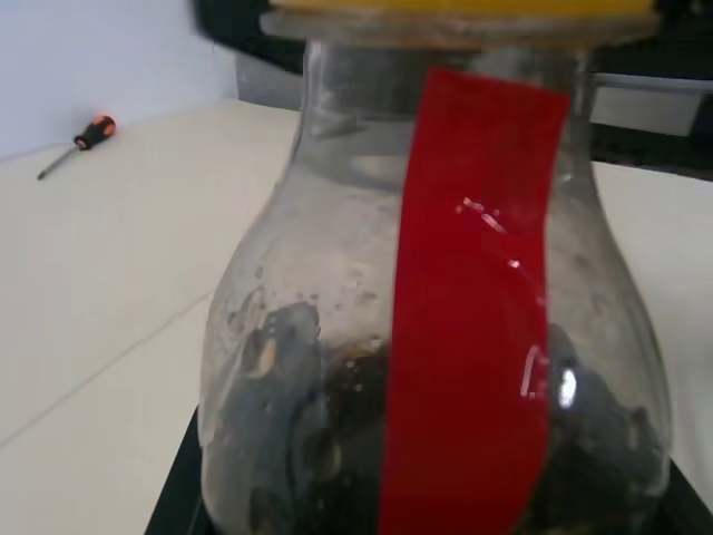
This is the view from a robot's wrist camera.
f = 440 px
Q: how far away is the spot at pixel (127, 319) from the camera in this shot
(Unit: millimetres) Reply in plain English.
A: The distance between the lens and the spot at pixel (127, 319) is 308 millimetres.
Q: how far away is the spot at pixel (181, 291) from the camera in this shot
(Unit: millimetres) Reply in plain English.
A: The distance between the lens and the spot at pixel (181, 291) is 337 millimetres.
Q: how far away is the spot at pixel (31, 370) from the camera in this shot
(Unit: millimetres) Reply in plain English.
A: The distance between the lens and the spot at pixel (31, 370) is 265 millimetres.
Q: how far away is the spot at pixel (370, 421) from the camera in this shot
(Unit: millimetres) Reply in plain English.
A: The distance between the lens and the spot at pixel (370, 421) is 61 millimetres.
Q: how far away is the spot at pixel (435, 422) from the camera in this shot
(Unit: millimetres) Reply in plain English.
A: The distance between the lens and the spot at pixel (435, 422) is 61 millimetres.
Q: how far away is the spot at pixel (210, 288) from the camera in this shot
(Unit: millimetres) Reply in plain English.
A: The distance between the lens and the spot at pixel (210, 288) is 340 millimetres.
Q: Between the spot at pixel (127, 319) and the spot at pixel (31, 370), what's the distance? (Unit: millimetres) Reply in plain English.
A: The direct distance between the spot at pixel (127, 319) and the spot at pixel (31, 370) works out to 63 millimetres.
